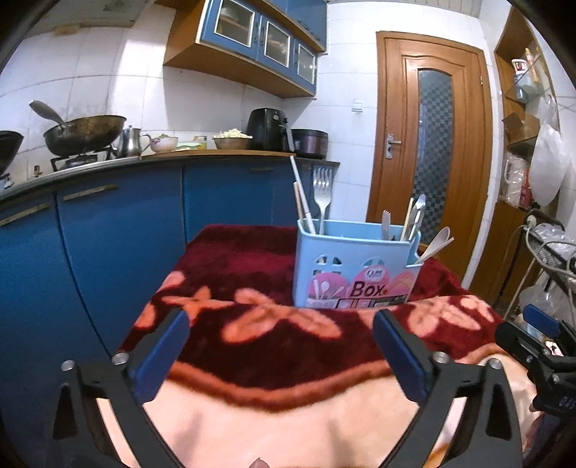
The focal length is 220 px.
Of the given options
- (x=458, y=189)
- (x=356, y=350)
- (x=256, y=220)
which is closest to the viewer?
(x=356, y=350)

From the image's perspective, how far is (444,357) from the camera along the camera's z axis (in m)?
0.06

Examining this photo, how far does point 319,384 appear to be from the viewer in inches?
7.04

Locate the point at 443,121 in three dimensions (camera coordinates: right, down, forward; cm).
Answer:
(107.1, -83.6, 102.0)

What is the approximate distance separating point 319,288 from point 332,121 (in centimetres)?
156.0

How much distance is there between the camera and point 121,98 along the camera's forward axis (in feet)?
2.08

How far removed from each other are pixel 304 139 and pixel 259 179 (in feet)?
2.20

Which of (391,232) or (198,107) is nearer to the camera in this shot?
(391,232)

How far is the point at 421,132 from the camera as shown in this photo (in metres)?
1.14

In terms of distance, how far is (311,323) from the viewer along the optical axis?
0.854 feet

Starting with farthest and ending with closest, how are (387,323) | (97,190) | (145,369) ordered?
(97,190), (387,323), (145,369)

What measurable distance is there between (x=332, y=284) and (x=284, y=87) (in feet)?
4.98

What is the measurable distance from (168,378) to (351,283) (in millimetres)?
239

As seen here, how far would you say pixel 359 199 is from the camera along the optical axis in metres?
1.54

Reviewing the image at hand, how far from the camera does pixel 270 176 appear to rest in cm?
94.3

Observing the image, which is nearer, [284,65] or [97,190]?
[97,190]

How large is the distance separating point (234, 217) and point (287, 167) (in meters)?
0.40

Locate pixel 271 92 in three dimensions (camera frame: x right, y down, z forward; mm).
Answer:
(-84, -1161, 1385)

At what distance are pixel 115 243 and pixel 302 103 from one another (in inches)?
64.81

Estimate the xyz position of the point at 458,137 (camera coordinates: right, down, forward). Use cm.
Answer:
(116.2, -72.2, 99.1)

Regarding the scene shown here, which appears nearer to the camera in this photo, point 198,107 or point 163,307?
point 163,307

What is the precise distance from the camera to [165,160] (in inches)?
19.75

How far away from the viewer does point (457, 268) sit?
4.058 ft
